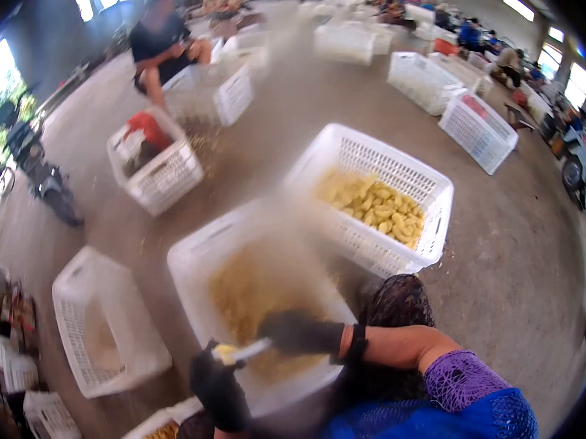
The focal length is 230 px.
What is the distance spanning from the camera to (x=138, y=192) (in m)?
0.77

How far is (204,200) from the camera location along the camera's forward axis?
104.4 centimetres

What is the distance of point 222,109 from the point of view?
1.11 metres

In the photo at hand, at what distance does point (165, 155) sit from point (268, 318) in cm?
73.5

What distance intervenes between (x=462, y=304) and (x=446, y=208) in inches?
17.72

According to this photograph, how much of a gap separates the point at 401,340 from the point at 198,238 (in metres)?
0.59

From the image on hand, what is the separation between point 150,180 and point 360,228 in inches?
32.72

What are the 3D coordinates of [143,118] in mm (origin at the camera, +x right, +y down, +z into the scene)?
(-818, -567, 952)

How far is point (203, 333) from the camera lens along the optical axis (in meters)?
0.49

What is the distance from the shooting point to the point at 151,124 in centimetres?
99.1

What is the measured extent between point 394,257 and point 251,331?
1.760ft

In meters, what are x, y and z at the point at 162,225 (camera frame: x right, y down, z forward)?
(-0.595, 0.025, 0.907)

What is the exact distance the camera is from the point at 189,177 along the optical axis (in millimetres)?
953

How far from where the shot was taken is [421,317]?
32.2cm

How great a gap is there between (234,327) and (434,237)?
72.8 centimetres

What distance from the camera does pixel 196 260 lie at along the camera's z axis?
0.64 m

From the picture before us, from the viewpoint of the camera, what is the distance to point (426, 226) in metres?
0.74

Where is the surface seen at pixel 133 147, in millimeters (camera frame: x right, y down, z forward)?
(-898, -419, 1002)
